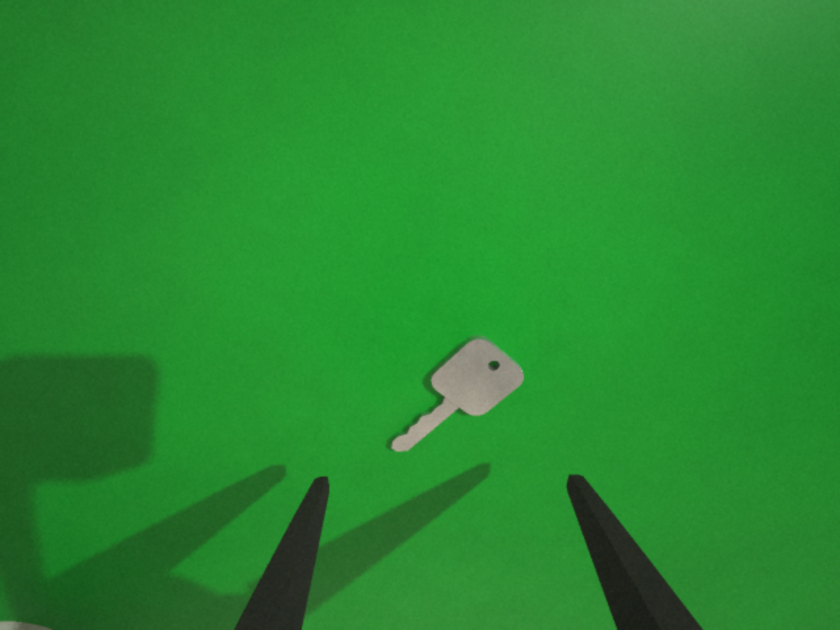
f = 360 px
Work out how far left or right the key is from the claw.
7 millimetres to the right
Work out how far the gripper fingertips are from the spot at <17, 311>.
about 148 millimetres
Compute the distance along the gripper's forward axis from the finger tips to the key.
about 20 millimetres
Follow the gripper's pointing line: does it get within 50 millimetres of the spot at <641, 217>? Return a boolean.
false
